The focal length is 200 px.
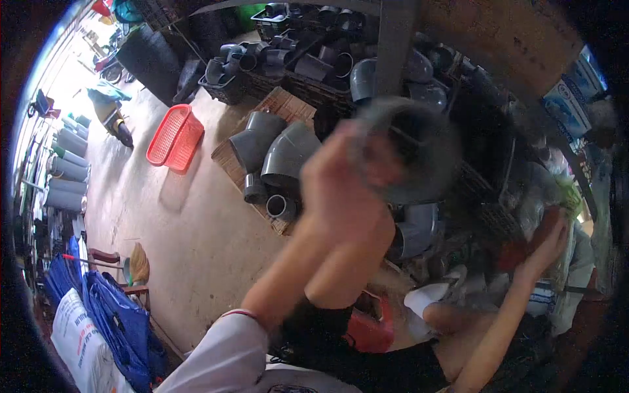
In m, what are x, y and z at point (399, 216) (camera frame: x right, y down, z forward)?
(0.271, 0.054, 0.636)

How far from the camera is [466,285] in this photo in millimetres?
581

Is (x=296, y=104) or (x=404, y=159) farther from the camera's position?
(x=296, y=104)

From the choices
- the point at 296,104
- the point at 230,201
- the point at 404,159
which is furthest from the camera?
the point at 230,201

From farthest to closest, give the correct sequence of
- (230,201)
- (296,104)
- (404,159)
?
1. (230,201)
2. (296,104)
3. (404,159)

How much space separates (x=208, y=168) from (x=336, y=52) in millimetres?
1021

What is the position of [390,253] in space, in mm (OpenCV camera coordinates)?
(259, 190, 672)

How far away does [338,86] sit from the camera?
0.721 m

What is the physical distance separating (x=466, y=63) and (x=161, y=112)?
251.4 centimetres

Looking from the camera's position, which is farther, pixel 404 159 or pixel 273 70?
pixel 273 70

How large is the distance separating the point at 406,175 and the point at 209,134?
1.297 metres

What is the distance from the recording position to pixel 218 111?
1259 mm

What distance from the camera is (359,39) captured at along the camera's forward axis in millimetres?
675

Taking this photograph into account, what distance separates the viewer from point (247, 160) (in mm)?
648

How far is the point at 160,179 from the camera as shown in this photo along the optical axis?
1.208 meters

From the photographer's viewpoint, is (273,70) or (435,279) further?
(273,70)

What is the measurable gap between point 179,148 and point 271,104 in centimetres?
75.0

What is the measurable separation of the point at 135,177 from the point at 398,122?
2137 millimetres

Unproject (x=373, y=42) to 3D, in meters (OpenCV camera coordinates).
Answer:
(0.241, -0.687, 0.647)

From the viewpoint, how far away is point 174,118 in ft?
3.462

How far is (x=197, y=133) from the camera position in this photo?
1.119 m

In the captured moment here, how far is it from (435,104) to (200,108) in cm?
161.3

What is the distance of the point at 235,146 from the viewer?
644mm
